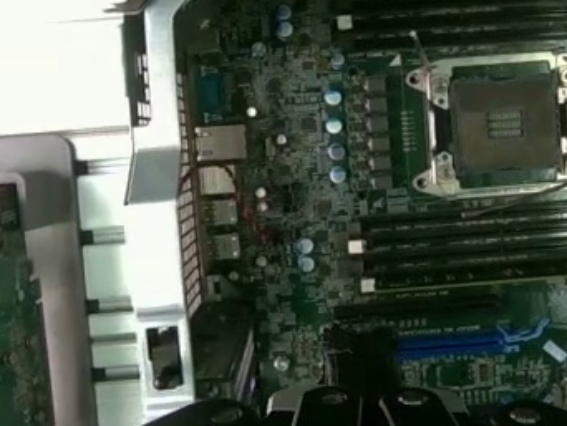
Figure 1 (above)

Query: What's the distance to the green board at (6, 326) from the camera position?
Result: Around 12.8 inches
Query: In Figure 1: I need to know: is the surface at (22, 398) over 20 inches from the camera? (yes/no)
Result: No
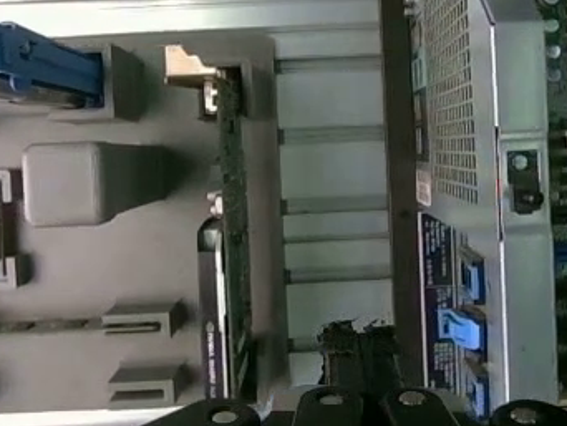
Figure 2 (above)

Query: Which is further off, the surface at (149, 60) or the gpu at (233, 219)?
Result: The surface at (149, 60)
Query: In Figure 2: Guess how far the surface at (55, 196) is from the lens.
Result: Around 9.0 inches
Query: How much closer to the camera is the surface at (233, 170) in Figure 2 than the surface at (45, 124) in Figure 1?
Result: 2.7 inches
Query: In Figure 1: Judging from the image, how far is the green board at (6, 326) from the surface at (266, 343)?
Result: Around 5.1 inches
